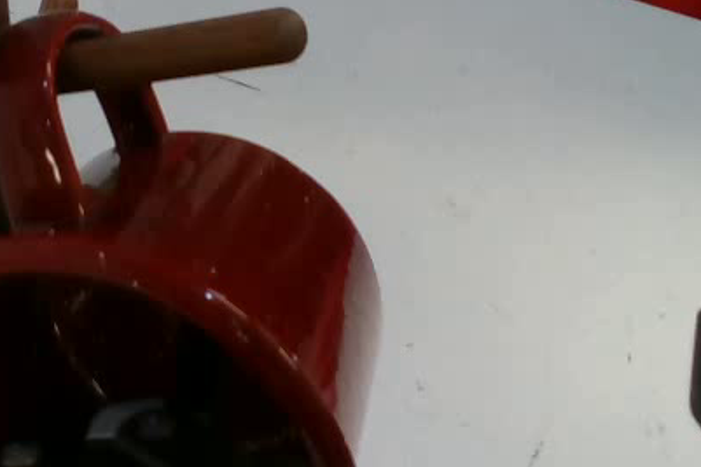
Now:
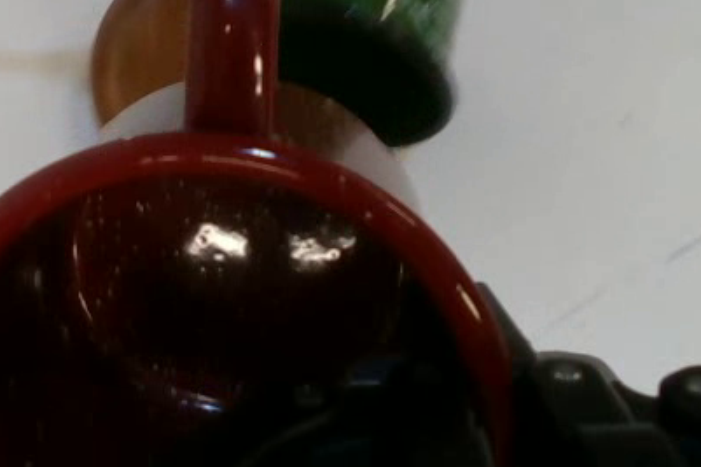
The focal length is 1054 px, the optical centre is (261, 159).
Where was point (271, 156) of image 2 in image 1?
moved
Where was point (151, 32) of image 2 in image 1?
out of view
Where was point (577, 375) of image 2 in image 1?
on the gripper
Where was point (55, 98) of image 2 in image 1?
out of view
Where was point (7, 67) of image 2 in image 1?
out of view
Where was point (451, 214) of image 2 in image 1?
out of view
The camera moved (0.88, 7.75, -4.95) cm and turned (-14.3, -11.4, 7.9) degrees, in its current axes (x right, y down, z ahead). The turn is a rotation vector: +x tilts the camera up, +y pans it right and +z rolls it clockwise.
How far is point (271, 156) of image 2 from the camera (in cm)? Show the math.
In image 1: it moved, so can't triangulate
Estimated depth ≈ 14.0 cm
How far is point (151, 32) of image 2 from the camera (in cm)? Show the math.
In image 1: out of view, so can't triangulate
Estimated depth ≈ 49.0 cm
